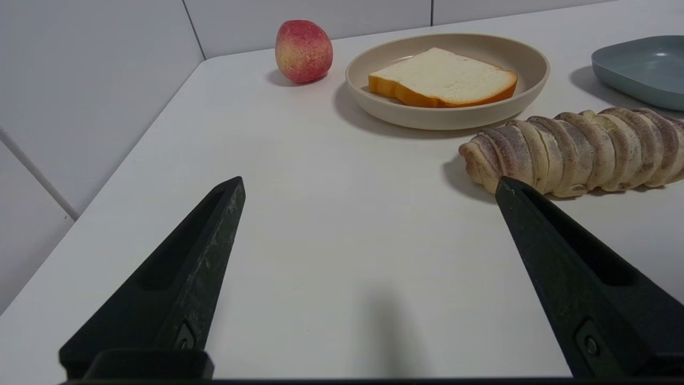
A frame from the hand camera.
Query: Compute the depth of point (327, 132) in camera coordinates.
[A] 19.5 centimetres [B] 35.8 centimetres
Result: B
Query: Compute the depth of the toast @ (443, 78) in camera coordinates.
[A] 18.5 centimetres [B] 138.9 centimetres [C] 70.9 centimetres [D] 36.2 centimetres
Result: D
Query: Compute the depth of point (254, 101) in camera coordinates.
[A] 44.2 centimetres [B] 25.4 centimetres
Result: A
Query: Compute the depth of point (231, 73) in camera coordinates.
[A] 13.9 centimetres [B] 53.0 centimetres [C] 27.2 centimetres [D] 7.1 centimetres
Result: B
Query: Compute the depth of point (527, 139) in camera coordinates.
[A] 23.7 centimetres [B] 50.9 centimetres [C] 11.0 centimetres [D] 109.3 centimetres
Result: A
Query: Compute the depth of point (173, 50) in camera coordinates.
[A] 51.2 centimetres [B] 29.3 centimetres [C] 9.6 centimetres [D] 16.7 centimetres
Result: A
